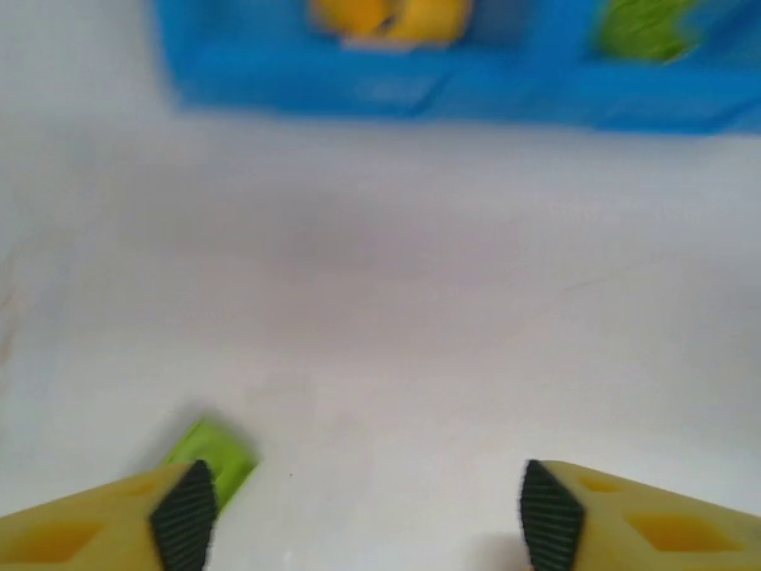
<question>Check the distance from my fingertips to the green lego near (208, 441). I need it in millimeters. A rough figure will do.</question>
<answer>130</answer>
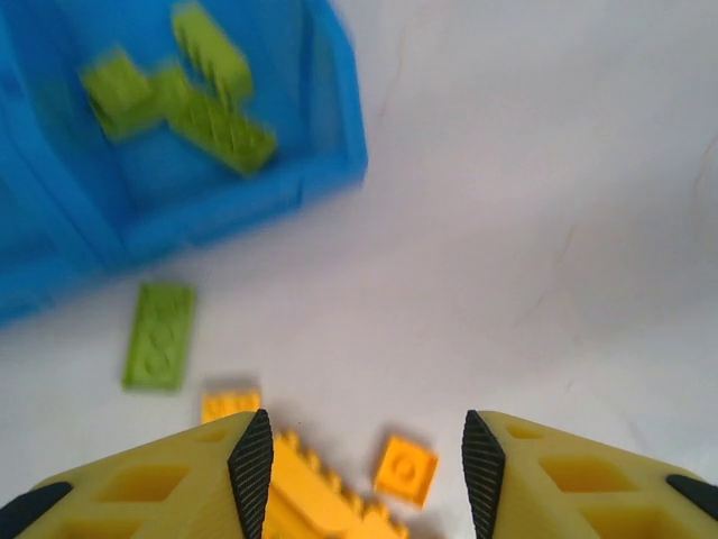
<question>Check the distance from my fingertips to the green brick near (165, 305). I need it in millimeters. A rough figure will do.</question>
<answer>211</answer>
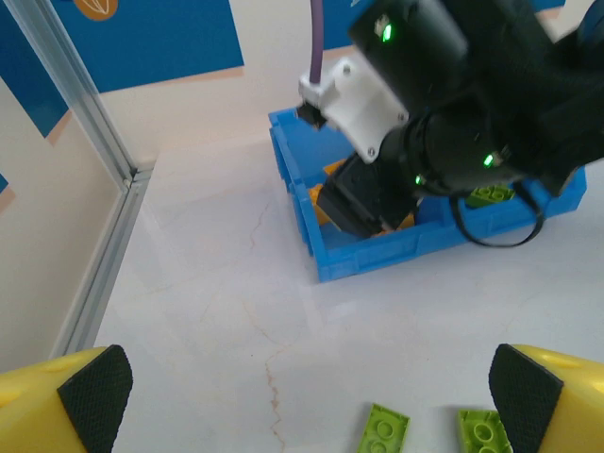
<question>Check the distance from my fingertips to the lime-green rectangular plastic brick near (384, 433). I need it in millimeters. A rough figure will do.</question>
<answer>249</answer>
